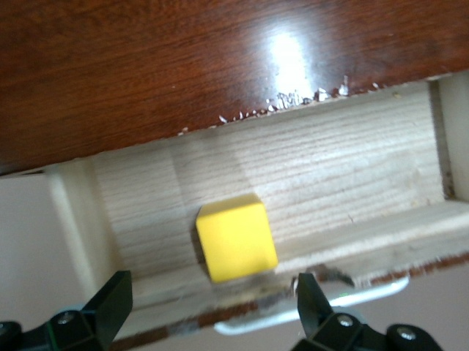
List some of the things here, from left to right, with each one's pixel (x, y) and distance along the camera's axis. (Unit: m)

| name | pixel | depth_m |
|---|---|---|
| yellow cube | [235, 235] | 0.198 |
| wooden drawer | [372, 188] | 0.246 |

